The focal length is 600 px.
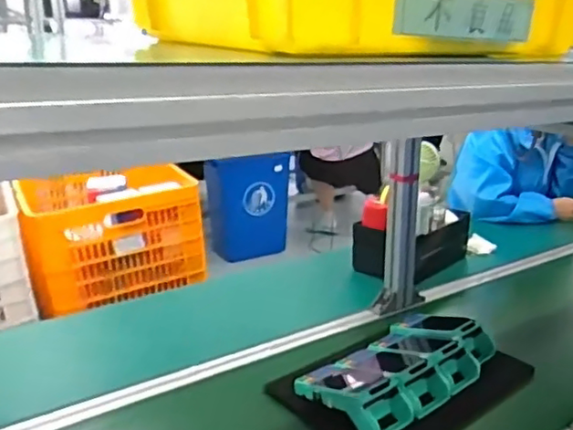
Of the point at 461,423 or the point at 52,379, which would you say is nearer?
the point at 461,423

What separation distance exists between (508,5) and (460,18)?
77mm

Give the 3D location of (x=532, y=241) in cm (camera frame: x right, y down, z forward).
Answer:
(65.0, 6.9, 151.2)

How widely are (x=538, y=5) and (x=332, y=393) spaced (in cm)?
54.4

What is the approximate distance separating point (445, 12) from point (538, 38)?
162 mm

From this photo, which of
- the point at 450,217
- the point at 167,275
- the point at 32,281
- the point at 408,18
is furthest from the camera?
the point at 167,275

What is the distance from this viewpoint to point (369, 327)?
103.2cm

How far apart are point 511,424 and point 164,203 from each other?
1.224 meters

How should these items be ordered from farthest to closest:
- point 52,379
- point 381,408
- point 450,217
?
point 52,379, point 450,217, point 381,408

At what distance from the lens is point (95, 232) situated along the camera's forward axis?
172.6 cm

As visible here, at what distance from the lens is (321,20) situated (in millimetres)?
459

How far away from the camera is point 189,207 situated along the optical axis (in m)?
1.821

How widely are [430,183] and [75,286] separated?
100.2 cm

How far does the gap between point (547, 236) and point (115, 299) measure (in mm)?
1214

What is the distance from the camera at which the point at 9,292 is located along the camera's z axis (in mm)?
1610

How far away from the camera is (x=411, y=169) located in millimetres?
1045

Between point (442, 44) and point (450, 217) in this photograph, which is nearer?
point (442, 44)

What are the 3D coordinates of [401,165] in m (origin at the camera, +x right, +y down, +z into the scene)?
(0.202, -0.087, 1.040)

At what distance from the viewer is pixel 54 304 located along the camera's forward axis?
1700 mm

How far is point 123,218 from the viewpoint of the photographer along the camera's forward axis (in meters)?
1.760

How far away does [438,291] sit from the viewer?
119.4 cm

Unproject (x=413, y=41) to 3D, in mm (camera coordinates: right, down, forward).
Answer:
(111, -151, 516)

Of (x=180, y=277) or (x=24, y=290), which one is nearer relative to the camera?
(x=24, y=290)
